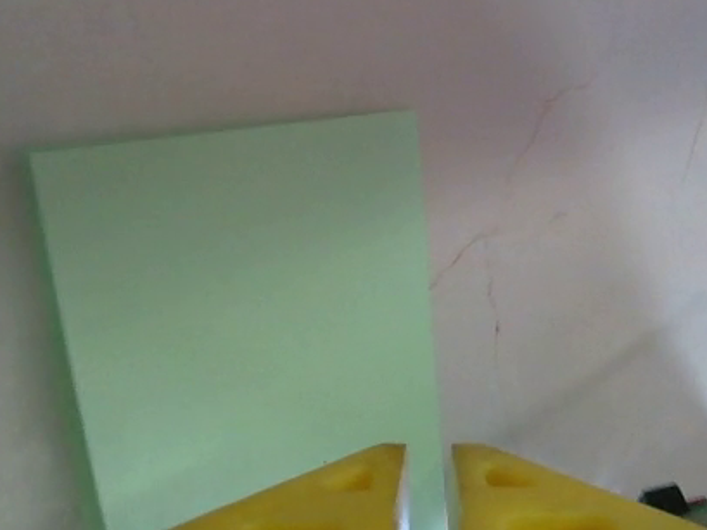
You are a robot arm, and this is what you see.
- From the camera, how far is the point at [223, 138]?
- 15.4 cm
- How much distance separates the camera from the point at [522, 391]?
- 24.4 cm
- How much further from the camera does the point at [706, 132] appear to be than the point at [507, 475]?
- 20.2 cm
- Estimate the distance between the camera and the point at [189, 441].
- 16.8 cm
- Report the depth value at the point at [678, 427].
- 33.0 cm
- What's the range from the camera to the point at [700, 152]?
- 28.4 cm
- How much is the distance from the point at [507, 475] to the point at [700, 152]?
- 25.5 cm
